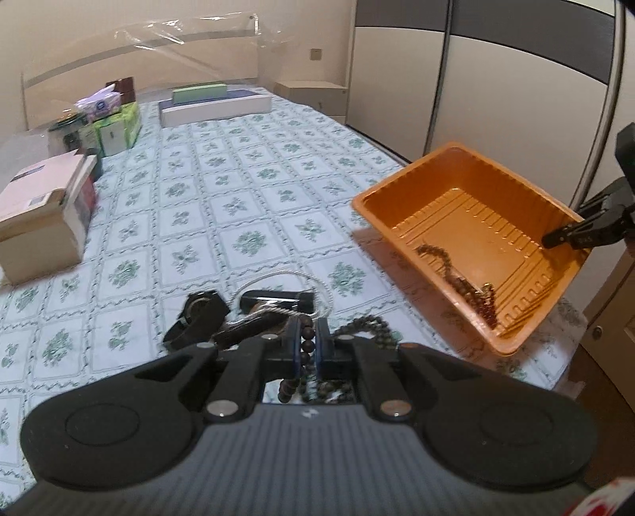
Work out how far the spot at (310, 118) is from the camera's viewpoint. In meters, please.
0.832m
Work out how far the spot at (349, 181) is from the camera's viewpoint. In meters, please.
0.517m
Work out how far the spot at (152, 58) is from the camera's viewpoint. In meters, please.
1.257m
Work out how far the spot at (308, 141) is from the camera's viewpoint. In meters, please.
0.672m
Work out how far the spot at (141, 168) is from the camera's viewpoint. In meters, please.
0.540m
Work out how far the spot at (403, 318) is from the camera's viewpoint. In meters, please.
0.291m
